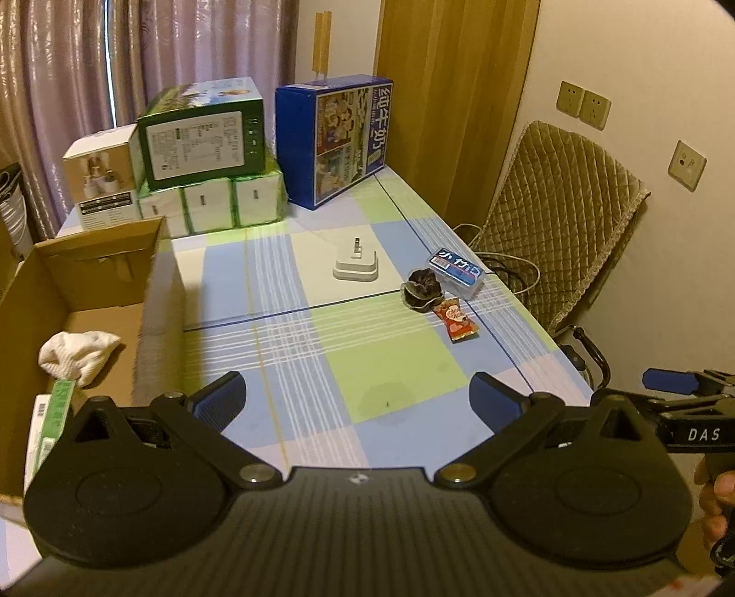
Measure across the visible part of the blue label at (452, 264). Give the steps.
True span ≈ 7.9 cm
Endpoints: (433, 254), (478, 279)
Apparent span = sqrt((478 - 433)^2 + (279 - 254)^2) = 51 px
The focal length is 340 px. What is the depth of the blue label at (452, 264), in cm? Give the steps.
Depth = focal length * true span / apparent span = 340 * 7.9 / 51 = 52.7 cm
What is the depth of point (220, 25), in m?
1.011
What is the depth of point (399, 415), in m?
0.348
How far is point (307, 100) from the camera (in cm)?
49.6
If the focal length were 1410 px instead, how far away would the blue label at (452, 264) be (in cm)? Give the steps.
Depth = focal length * true span / apparent span = 1410 * 7.9 / 51 = 218.4 cm
